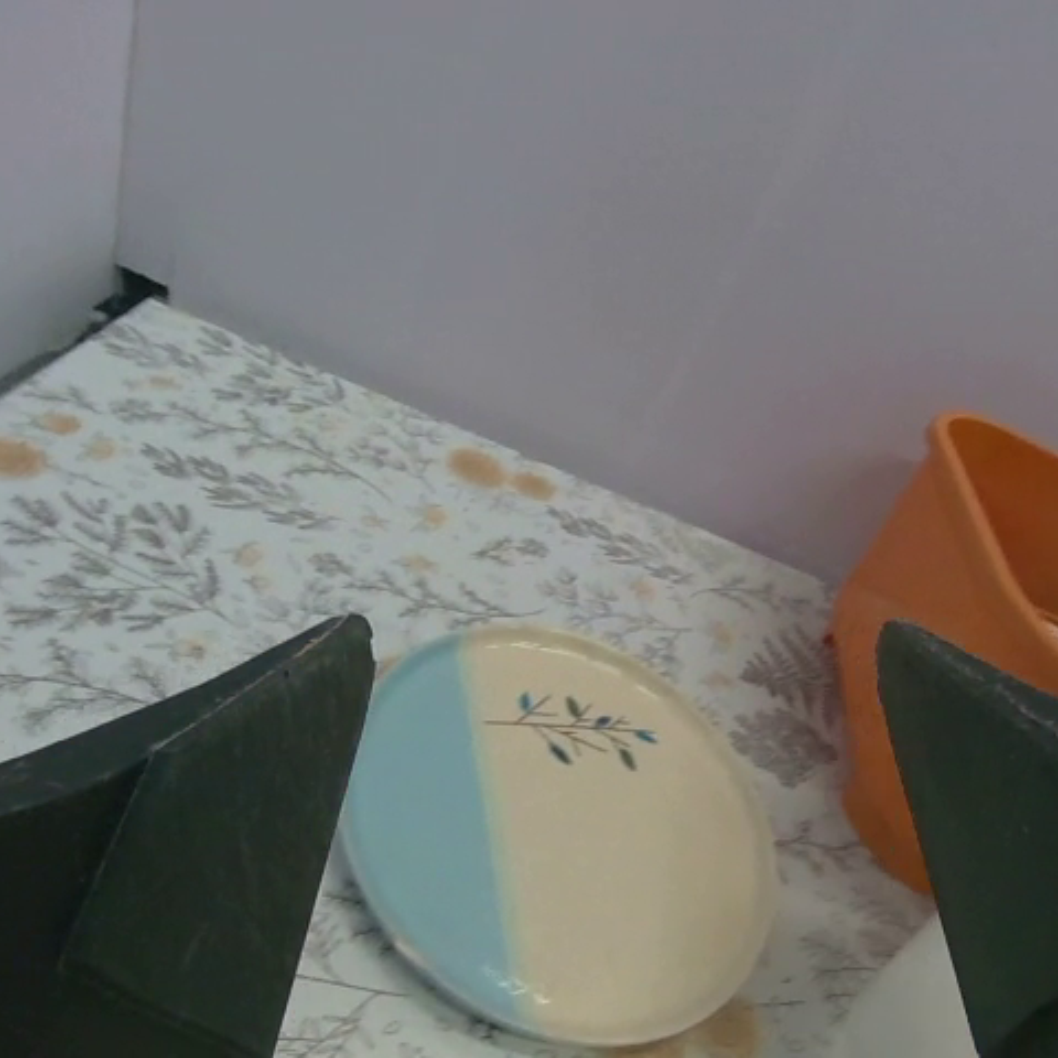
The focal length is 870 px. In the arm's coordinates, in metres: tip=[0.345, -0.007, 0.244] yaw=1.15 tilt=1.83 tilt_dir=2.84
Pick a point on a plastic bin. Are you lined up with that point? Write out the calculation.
Plastic bin: at (953, 560)
Going straight down, the gripper lands: below the image
Offset right in the image: about 0.214 m
Offset up in the image: about 0.242 m
Image right, in the arm's axes = (cos(yaw), sin(yaw)) = (cos(1.15), sin(1.15)) = (0.408, 0.913)
Image up, in the arm's axes = (-sin(yaw), cos(yaw)) = (-0.913, 0.408)
Move = offset right * image right + offset up * image up = 0.214 * (0.408, 0.913) + 0.242 * (-0.913, 0.408) = (-0.134, 0.294) m
New position = tip + move = (0.345, -0.007) + (-0.134, 0.294) = (0.211, 0.287) m
Distance to move = sqrt((-0.134)^2 + 0.294^2) = 0.323 m
Lined up (within 0.02 m)? 0.323 >= 0.02, so no
